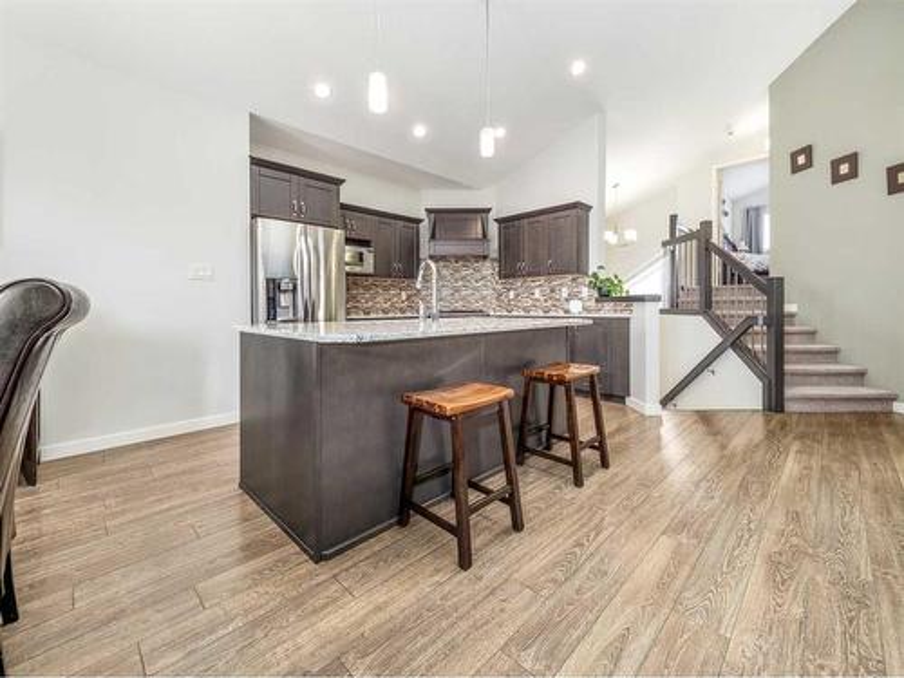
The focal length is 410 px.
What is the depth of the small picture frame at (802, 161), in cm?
457.0
